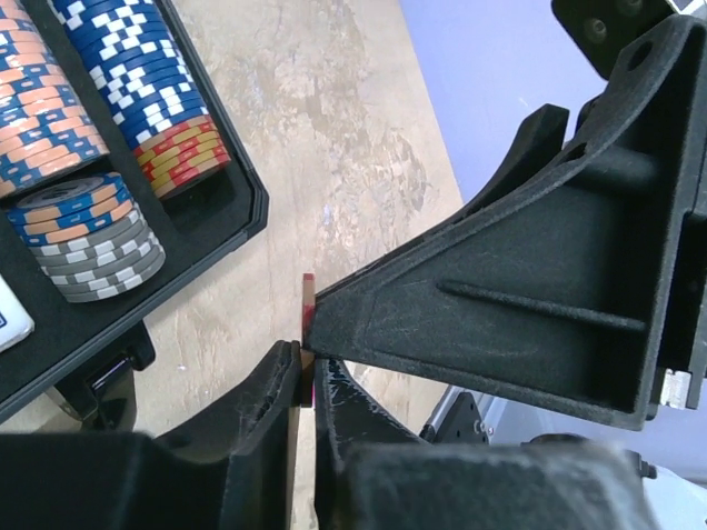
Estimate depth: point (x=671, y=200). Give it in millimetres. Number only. 115
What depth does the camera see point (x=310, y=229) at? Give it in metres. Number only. 0.336
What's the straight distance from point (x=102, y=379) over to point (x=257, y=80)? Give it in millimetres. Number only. 224
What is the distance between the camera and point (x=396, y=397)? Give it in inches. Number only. 15.4
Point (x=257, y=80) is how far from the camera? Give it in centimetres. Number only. 31.4
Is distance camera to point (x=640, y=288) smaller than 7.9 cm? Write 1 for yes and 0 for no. 0
